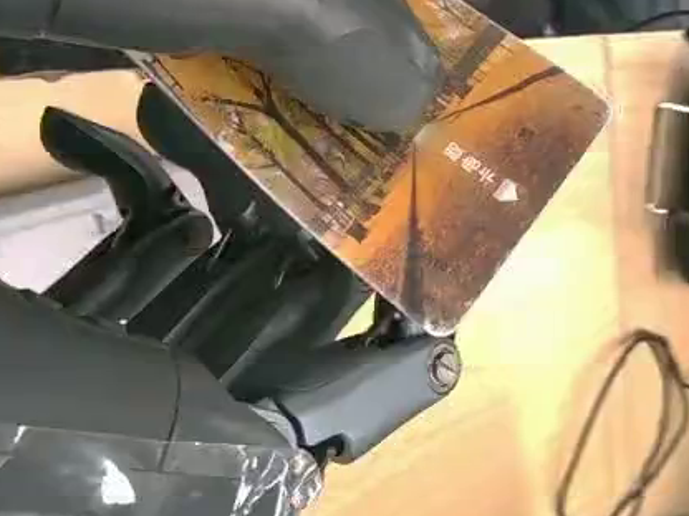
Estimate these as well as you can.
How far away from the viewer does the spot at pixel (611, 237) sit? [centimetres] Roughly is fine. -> About 50 centimetres.
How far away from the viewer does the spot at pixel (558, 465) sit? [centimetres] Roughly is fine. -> About 49 centimetres.
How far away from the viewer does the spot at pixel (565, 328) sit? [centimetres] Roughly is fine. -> About 47 centimetres.
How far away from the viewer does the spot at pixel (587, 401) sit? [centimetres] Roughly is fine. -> About 50 centimetres.
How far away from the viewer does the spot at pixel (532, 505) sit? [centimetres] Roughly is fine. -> About 47 centimetres.
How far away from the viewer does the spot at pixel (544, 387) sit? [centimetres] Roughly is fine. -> About 46 centimetres.
